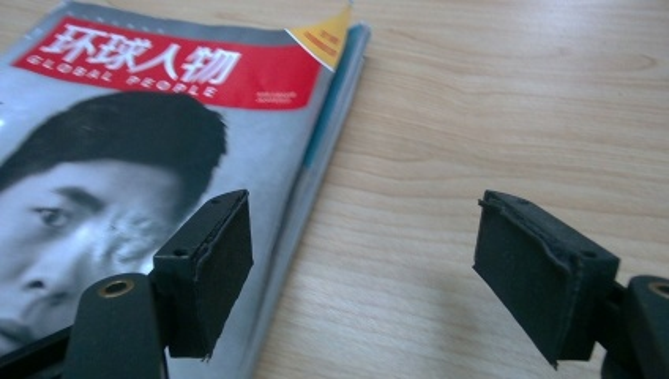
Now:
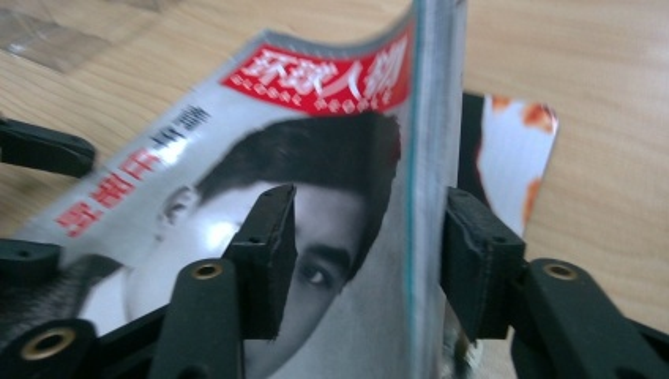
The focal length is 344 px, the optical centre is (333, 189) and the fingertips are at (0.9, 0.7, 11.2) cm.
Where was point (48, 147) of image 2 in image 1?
out of view
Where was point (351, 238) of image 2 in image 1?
[164, 213]
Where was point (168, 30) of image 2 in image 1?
out of view
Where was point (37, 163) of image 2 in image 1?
out of view
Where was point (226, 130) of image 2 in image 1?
[23, 116]
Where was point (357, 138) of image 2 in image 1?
[173, 117]
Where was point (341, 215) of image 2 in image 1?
[152, 189]
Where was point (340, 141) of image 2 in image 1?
[154, 118]
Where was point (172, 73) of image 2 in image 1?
out of view
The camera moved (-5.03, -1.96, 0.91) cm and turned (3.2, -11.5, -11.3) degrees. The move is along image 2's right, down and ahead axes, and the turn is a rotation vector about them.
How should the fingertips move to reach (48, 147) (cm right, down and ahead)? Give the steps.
Match in image 1: out of view, so can't triangulate
Estimated depth ≈ 16.8 cm
Right of the camera ≈ -14.1 cm
Down from the camera ≈ -2.0 cm
From the fingertips = (right, down, depth) − fingertips = (-14.1, -2.0, 16.8) − (0.9, 0.7, 11.2) = (-15.0, -2.7, 5.6) cm
Is that point where the fingertips would close? no
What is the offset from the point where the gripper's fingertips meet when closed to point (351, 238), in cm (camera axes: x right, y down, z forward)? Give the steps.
Match in image 1: (164, 213)
Lens distortion: small
With the camera's turn undone = (164, 213) rotated by (-3.2, 11.5, 11.3) degrees = (239, 205)
Shift in x = 239 − 351 = -112 px
Pixels from centre = 239 − 333 = -94 px
Depth = (focal length × move right − pixels from centre × move ahead) / shift = (344 × (-5.03) − (-94) × 0.91) / (-112) = (-1730.32 − (-85.54)) / (-112) = -1644.78 / (-112) = 14.7 cm
Right of the camera = (x − centre x) × depth / focal length = (351 − 333) × 14.7 / 344 = 0.8 cm
Down from the camera = (y − centre y) × depth / focal length = (238 − 189) × 14.7 / 344 = 2.1 cm
From the fingertips = (right, down, depth) − fingertips = (0.8, 2.1, 14.7) − (0.9, 0.7, 11.2) = (-0.1, 1.4, 3.5) cm
Is that point where the fingertips would close? no
